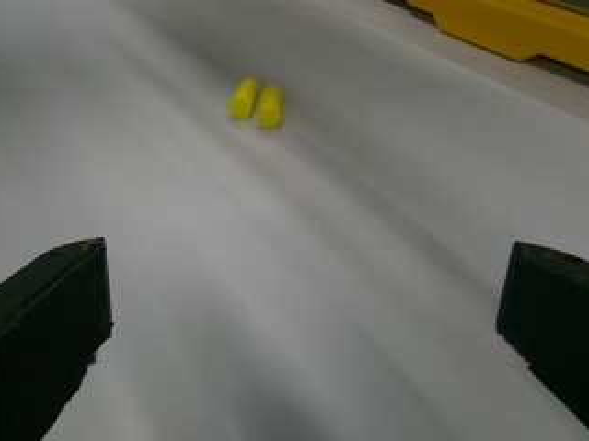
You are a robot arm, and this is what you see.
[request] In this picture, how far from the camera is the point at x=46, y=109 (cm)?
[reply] 23.0 centimetres
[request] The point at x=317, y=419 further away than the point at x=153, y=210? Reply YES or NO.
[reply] NO
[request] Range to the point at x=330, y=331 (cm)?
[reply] 13.9 centimetres
